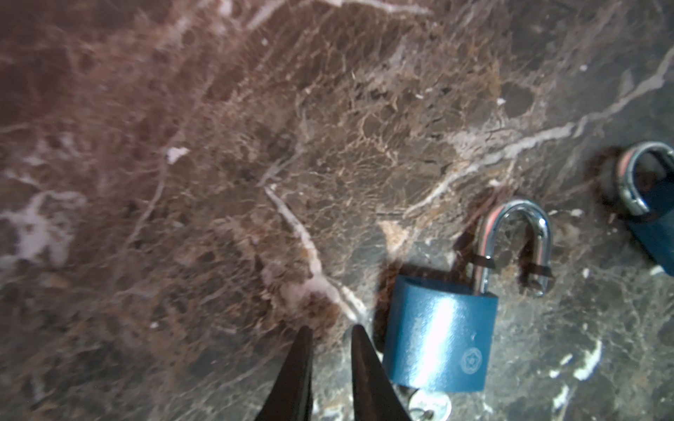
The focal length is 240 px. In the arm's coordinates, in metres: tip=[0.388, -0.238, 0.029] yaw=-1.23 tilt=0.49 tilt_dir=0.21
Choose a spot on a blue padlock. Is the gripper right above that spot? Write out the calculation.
Blue padlock: at (443, 314)
Going straight down, the gripper lands at: (325, 321)
Gap right in the image ≈ 0.047 m
Gap up in the image ≈ 0.009 m
Image right, in the arm's axes = (cos(yaw), sin(yaw)) = (cos(-1.23), sin(-1.23)) = (0.334, -0.942)
Image up, in the arm's axes = (-sin(yaw), cos(yaw)) = (0.942, 0.334)
Move = gap right × image right + gap up × image up = 0.047 × (0.334, -0.942) + 0.009 × (0.942, 0.334) = (0.024, -0.041) m
Goal = tip + move = (0.388, -0.238) + (0.024, -0.041) = (0.412, -0.279) m
Distance to move = √(0.024² + (-0.041)²) = 0.048 m
Lined up (within 0.02 m)? 0.048 ≥ 0.02, so no
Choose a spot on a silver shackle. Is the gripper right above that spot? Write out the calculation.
Silver shackle: at (525, 206)
Going straight down, the gripper lands at: (325, 321)
Gap right in the image ≈ 0.092 m
Gap up in the image ≈ 0.050 m
Image right, in the arm's axes = (cos(yaw), sin(yaw)) = (cos(-1.23), sin(-1.23)) = (0.334, -0.942)
Image up, in the arm's axes = (-sin(yaw), cos(yaw)) = (0.942, 0.334)
Move = gap right × image right + gap up × image up = 0.092 × (0.334, -0.942) + 0.050 × (0.942, 0.334) = (0.078, -0.070) m
Goal = tip + move = (0.388, -0.238) + (0.078, -0.070) = (0.466, -0.308) m
Distance to move = √(0.078² + (-0.070)²) = 0.105 m
Lined up (within 0.02 m)? 0.105 ≥ 0.02, so no
